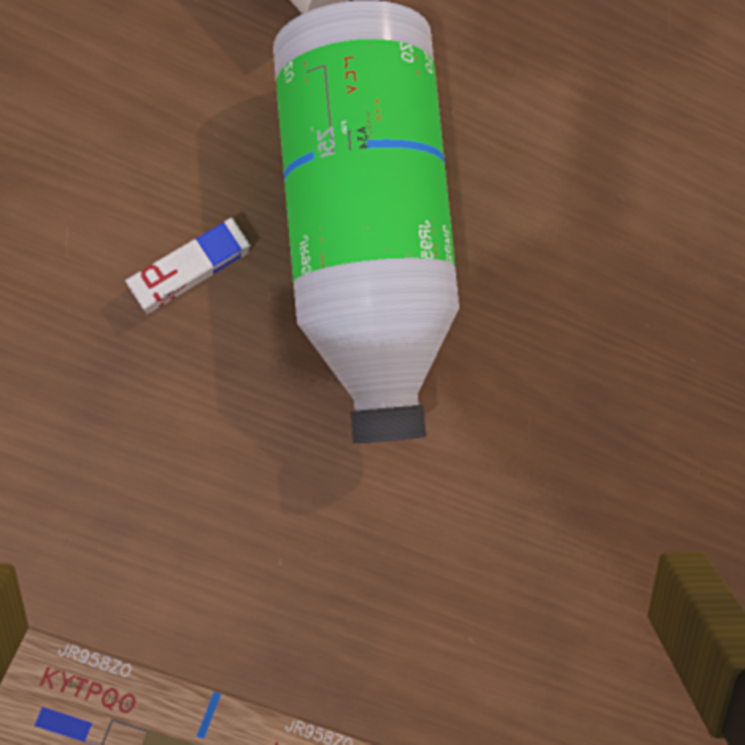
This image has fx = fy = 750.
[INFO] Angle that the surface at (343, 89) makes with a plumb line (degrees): 69
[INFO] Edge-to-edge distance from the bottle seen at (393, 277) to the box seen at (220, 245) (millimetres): 18
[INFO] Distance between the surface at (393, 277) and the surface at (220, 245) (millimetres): 83
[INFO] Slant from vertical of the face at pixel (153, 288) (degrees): 89
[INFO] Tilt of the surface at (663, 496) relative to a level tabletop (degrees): 0
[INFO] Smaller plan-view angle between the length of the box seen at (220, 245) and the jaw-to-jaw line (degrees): 33
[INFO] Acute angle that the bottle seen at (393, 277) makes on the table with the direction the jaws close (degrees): 85
